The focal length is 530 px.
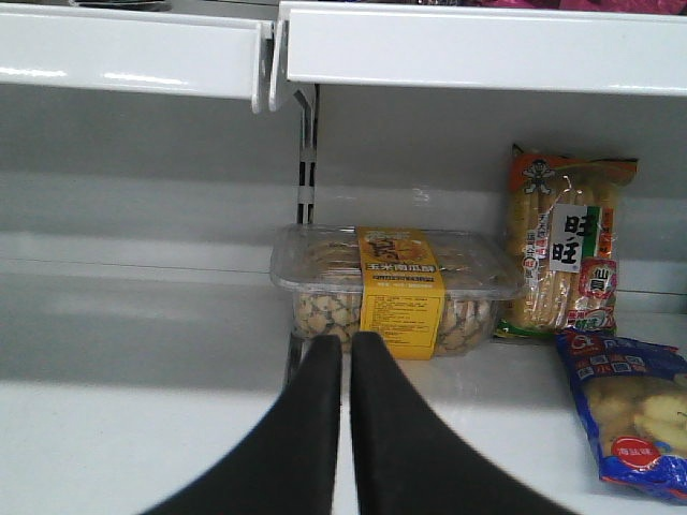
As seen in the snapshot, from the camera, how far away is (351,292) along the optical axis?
0.47 meters

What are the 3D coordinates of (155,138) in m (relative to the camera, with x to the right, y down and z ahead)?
(-0.208, -0.113, 0.592)

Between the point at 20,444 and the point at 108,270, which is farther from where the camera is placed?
the point at 108,270

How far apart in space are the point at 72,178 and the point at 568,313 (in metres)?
0.56

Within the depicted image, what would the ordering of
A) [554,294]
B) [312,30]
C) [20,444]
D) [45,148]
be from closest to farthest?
1. [312,30]
2. [20,444]
3. [554,294]
4. [45,148]

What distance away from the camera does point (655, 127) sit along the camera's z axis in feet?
1.88

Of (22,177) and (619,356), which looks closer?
(619,356)

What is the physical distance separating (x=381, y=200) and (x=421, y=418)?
53.7cm

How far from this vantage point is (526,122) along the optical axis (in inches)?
22.63

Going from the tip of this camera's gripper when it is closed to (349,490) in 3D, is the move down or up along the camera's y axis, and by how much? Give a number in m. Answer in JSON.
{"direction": "down", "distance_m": 0.144}

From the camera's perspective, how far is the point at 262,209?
0.62 m

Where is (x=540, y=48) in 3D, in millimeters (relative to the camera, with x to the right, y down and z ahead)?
(76, -74, 205)

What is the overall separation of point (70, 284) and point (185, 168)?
0.635ft

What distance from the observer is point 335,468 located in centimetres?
7.3

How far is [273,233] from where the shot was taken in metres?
0.63

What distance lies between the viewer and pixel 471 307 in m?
0.49

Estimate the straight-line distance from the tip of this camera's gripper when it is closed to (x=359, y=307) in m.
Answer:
0.37

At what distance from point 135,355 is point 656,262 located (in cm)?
58.4

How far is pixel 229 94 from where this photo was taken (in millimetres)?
218

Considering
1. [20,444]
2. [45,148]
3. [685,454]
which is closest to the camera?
[685,454]

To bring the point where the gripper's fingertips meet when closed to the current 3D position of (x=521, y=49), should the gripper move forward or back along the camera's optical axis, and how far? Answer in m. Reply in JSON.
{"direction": "forward", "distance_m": 0.085}

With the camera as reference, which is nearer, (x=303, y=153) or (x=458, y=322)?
(x=458, y=322)

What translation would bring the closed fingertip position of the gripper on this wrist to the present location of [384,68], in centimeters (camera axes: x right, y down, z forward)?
(1.6, -9.6, 8.5)

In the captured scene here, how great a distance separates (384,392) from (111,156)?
0.59 m

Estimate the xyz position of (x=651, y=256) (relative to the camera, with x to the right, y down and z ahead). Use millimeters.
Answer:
(361, 19, 630)

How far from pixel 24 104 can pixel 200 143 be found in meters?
0.19

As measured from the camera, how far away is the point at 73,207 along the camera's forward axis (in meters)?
0.62
